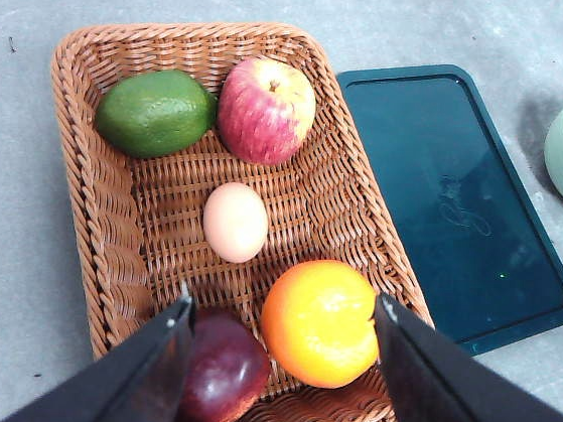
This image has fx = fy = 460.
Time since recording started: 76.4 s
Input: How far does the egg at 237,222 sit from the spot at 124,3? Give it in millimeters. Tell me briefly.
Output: Around 245 millimeters.
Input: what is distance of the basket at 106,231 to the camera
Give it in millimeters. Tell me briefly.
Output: About 274 millimeters from the camera.
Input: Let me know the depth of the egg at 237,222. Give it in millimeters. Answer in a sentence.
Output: The camera is 304 millimeters from the egg at 237,222.
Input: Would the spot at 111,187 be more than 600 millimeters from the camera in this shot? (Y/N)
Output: N.
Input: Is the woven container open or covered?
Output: Open, with no cover
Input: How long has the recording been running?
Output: It has been running for 76.4 seconds.
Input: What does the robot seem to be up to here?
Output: It seems to be reaching into the basket, perhaps to pick up or place one of the items.
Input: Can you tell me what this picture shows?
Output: A gripper is over a woven basket holding an egg and several round fruit-like items in green, red, orange and dark purple, with a dark teal flat tray beside it on a grey surface.
